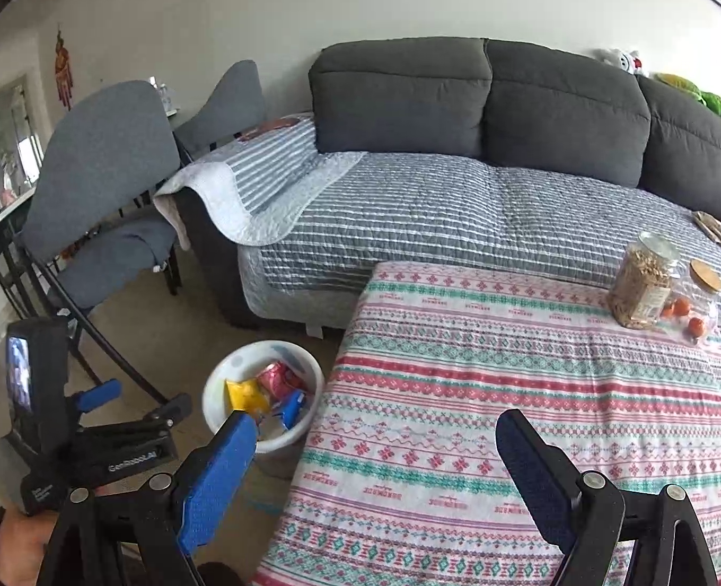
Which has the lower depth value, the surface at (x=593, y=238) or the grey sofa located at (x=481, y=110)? surface at (x=593, y=238)
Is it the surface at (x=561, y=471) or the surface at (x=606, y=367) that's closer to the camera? surface at (x=561, y=471)
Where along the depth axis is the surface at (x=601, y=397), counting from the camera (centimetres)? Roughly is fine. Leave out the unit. 34
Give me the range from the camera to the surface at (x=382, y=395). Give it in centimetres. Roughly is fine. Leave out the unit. 40
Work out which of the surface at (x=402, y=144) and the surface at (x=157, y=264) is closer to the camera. surface at (x=157, y=264)
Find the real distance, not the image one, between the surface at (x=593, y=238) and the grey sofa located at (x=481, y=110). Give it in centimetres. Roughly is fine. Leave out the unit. 56
